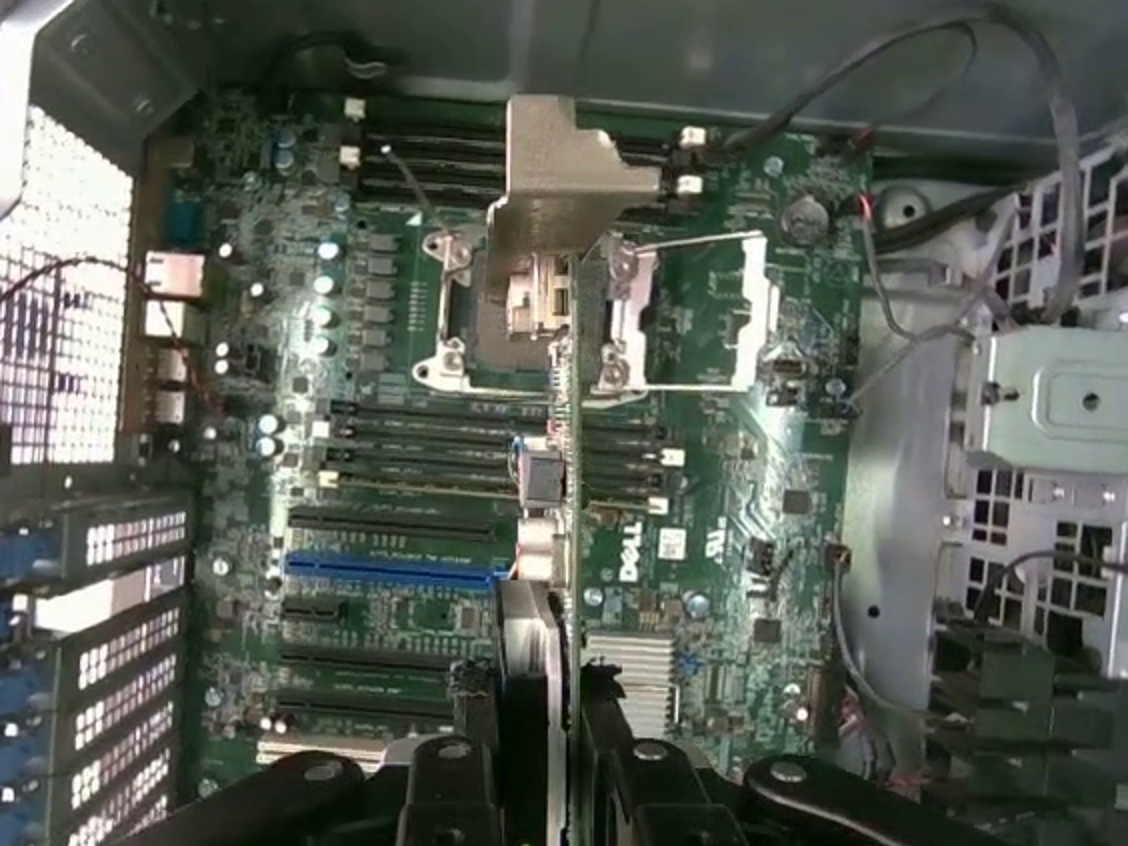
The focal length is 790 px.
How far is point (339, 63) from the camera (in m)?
0.320
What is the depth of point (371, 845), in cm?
9.7
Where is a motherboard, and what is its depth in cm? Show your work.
Location: (371, 421)
Endpoints: (194, 441), (845, 467)
Span in pixels = √((845 - 194)² + (467 - 441)²) = 652 px
Actual span ≈ 28.7 cm
Depth = focal length × actual span / span in pixels = 790 × 28.7 / 652 = 34.8 cm
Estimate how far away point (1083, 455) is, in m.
0.267
